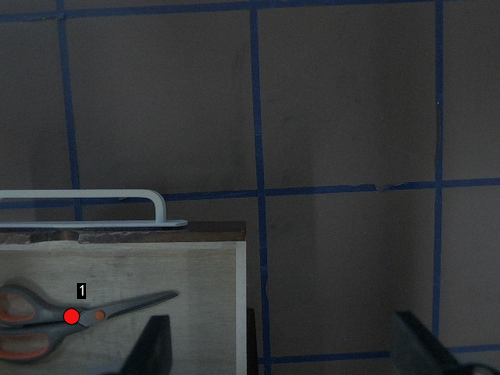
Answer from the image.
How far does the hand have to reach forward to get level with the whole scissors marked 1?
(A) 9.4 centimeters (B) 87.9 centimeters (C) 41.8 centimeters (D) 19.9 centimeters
(D) 19.9 centimeters

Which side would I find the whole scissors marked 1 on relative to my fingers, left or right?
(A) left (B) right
(A) left

